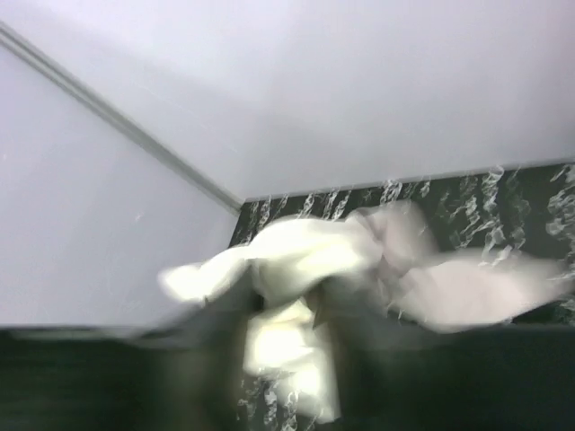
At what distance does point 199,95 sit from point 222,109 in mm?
53

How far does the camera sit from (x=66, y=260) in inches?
30.92

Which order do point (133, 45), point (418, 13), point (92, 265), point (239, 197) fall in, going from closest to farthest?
point (418, 13) → point (133, 45) → point (92, 265) → point (239, 197)

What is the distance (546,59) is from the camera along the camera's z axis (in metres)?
0.484

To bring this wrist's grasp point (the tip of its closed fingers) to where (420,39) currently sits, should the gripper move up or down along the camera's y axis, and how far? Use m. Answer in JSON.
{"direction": "up", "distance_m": 0.279}

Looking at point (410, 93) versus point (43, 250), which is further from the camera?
point (43, 250)

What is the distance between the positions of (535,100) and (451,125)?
5.08 inches

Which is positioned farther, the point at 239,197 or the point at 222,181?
the point at 239,197

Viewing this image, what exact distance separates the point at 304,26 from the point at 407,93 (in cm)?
20.6

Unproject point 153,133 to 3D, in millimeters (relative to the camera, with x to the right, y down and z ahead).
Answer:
(-359, -224, 910)

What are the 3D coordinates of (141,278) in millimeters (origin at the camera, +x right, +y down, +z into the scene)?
(-393, 156, 920)

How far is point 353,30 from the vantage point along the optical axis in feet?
1.697

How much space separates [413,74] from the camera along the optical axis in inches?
21.97

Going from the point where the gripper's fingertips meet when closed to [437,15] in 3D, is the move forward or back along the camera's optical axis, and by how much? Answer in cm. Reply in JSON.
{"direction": "forward", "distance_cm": 31.7}

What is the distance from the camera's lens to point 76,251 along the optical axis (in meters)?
0.804

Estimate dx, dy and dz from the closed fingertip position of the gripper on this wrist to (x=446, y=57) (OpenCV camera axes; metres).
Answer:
(0.233, -0.260, 0.369)

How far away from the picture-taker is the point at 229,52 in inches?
23.98

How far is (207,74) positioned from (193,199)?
468 millimetres

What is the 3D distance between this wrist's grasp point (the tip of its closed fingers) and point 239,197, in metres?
1.022

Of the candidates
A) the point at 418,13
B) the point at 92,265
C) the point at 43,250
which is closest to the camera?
the point at 418,13

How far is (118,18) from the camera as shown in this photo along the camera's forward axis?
598 millimetres

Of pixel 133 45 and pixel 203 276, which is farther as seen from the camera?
pixel 133 45

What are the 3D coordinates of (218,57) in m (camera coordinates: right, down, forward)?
(-0.129, -0.289, 0.626)

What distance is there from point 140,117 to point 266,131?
0.327 metres

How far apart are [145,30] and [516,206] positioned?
2.413 feet

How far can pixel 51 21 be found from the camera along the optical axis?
64.1 centimetres

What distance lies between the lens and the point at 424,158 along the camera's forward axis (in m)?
0.739
